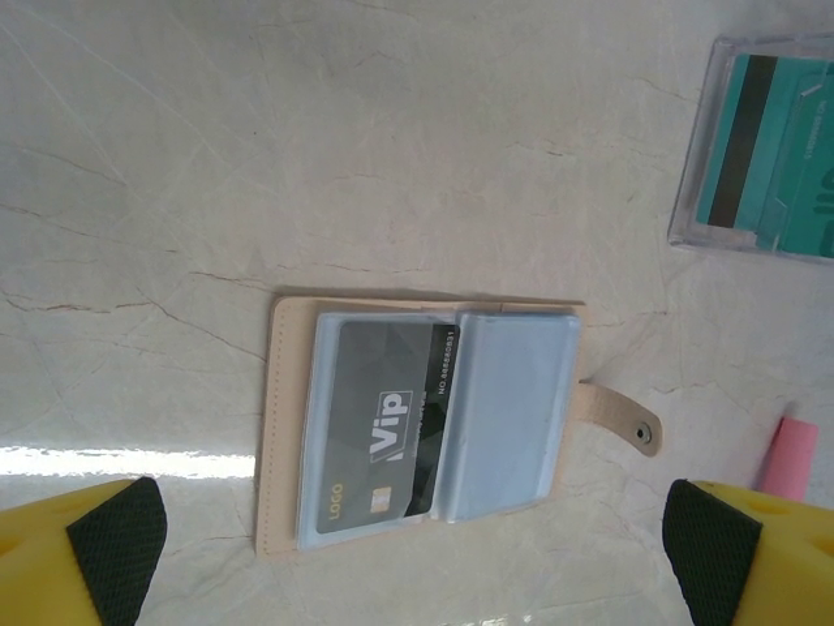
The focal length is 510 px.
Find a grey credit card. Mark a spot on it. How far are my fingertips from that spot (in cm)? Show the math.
Where the fingertips would meet: pixel (413, 508), depth ~ 9.3 cm
Grey credit card: pixel (392, 364), depth ~ 19.9 cm
Forward = object depth - fingertip depth = 19.9 - 9.3 = 10.6 cm
Right of the fingertips ~ -0.7 cm
Down from the fingertips ~ -1.6 cm
Total distance = sqrt(forward**2 + right**2 + down**2) = sqrt(10.6**2 + (-0.7)**2 + (-1.6)**2) = 10.7 cm
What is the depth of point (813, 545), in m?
0.07
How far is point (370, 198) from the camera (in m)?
0.19
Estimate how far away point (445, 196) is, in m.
0.20
